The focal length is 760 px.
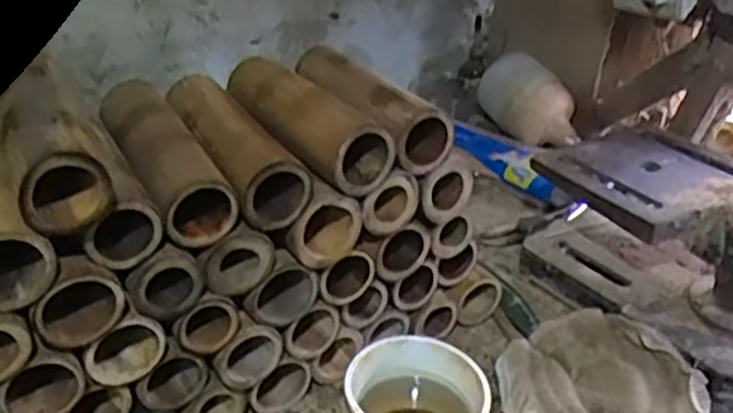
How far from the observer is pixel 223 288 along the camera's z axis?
53.9 centimetres

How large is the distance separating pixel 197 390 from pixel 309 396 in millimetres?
111

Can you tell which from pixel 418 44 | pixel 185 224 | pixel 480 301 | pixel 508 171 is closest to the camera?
pixel 185 224

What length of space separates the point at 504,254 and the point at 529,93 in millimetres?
263

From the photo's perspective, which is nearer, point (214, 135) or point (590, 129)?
point (214, 135)

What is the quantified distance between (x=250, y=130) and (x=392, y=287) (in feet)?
0.647

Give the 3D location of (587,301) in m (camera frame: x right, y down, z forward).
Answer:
(0.209, 0.090, 0.722)

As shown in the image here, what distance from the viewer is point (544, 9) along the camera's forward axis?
1.010 metres

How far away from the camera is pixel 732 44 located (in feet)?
2.642

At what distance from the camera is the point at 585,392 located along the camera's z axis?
642mm

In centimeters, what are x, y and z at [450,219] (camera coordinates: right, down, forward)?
(6.8, 1.1, 62.2)

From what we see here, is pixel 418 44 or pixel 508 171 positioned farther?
pixel 418 44

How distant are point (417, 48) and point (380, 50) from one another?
63 mm

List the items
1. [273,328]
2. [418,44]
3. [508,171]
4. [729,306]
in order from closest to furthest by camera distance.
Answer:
[273,328] < [729,306] < [508,171] < [418,44]

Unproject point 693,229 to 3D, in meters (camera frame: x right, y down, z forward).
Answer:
(0.283, 0.020, 0.661)

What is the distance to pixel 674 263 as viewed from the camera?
0.748 metres

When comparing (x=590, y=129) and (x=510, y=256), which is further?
(x=590, y=129)

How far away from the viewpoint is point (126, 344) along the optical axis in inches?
21.26

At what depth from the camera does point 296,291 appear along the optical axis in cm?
60.0

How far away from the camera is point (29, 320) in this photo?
46.3 centimetres

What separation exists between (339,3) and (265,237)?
0.524 m

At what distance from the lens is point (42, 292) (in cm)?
45.2

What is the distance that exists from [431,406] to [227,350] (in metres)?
0.156
